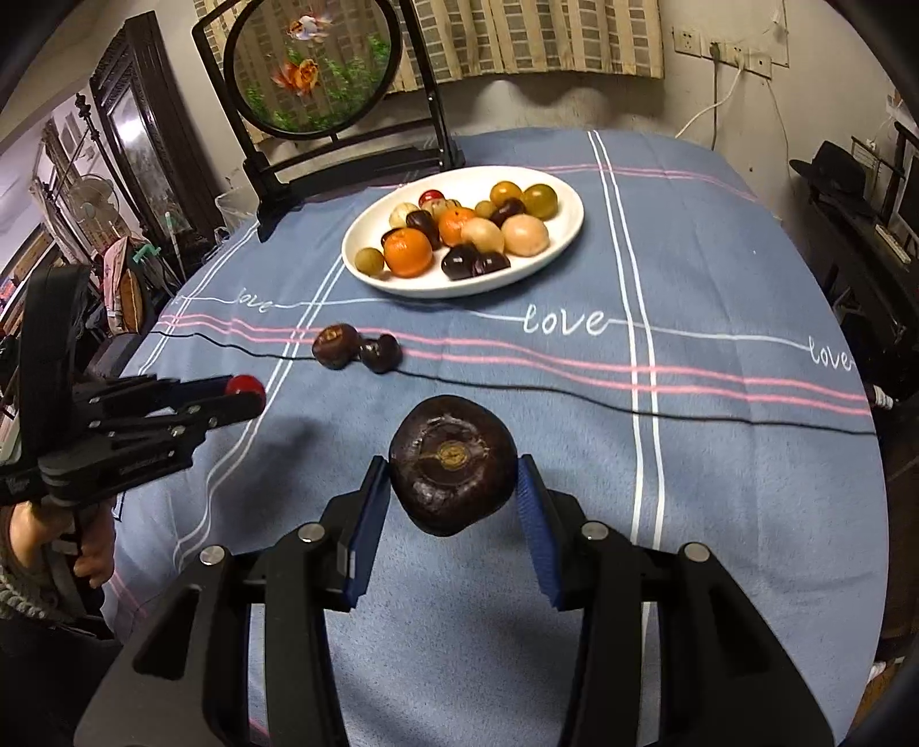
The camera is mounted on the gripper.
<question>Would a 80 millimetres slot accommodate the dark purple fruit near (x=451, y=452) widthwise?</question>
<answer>Yes</answer>
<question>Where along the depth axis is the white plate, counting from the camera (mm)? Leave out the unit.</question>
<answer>408</answer>
